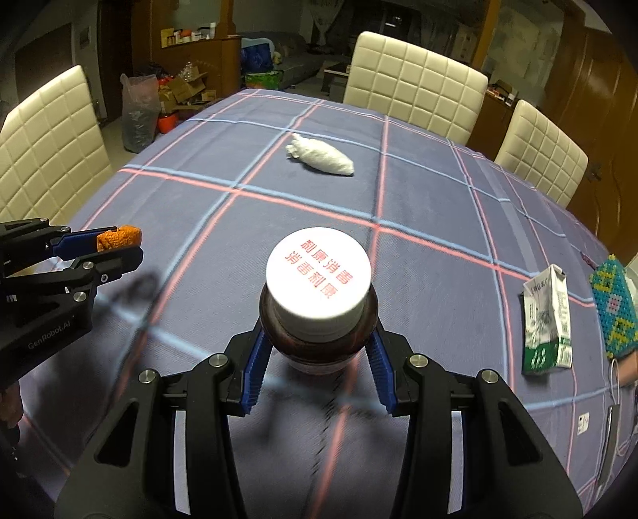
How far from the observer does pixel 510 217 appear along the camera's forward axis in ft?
1.022

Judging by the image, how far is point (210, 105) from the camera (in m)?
1.717

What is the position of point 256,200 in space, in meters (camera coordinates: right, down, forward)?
(-0.063, -0.057, 0.241)

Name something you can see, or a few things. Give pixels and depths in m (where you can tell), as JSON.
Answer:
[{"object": "brown bottle", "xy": [319, 319], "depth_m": 0.060}, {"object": "beaded box", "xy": [615, 311]}, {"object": "flattened green-and-white carton", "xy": [546, 319]}, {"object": "plastic bag", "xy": [137, 111], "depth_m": 1.374}]

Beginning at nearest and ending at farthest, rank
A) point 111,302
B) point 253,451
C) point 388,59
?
point 253,451, point 111,302, point 388,59

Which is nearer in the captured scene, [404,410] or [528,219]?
[404,410]

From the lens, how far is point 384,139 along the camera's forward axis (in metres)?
0.381

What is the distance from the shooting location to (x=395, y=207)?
266 millimetres

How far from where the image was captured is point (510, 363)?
163 millimetres

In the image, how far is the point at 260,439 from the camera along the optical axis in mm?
116

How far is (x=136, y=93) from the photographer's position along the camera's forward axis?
1267mm

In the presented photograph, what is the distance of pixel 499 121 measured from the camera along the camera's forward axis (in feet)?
4.262

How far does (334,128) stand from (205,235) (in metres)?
0.289

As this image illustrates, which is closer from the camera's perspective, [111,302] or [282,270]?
[282,270]

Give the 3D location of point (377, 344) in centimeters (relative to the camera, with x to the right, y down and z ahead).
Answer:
(2.3, 3.4, 8.9)

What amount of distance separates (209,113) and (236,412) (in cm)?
48.2

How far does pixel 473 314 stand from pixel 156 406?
240mm

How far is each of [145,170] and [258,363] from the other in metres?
0.311
